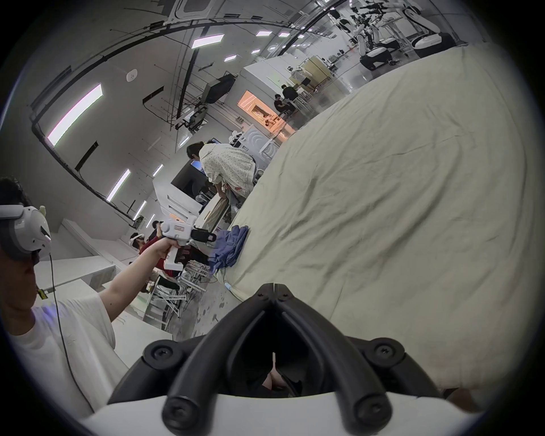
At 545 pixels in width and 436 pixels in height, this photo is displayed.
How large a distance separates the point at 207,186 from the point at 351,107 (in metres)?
7.277

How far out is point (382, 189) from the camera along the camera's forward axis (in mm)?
253

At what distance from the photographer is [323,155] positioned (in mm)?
531

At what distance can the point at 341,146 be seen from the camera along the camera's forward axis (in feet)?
1.524

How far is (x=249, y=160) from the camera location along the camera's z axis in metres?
1.510

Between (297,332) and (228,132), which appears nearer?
(297,332)

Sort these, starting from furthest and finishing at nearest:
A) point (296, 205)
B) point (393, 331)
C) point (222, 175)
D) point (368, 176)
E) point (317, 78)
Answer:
point (317, 78), point (222, 175), point (296, 205), point (368, 176), point (393, 331)

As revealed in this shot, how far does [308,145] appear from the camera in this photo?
2.336ft

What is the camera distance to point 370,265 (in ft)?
0.652

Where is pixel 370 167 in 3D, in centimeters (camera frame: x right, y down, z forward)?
(22.0, -11.4, 30.9)

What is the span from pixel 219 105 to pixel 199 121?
1259 millimetres

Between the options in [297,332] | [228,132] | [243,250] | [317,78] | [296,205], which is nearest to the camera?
[297,332]

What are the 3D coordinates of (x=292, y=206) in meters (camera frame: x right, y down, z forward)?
(0.063, -0.037, 0.499)

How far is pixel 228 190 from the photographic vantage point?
1.728 meters

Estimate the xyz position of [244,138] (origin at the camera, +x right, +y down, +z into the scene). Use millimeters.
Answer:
(-490, -1379, 2582)

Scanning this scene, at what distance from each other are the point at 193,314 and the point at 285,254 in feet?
8.395

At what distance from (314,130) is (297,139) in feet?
0.573

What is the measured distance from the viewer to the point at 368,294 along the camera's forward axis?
17.4cm

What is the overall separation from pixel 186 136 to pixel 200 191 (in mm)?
3309

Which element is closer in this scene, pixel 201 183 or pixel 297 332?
pixel 297 332

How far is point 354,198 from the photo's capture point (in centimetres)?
30.3

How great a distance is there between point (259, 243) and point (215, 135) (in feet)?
26.658

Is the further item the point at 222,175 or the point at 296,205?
the point at 222,175
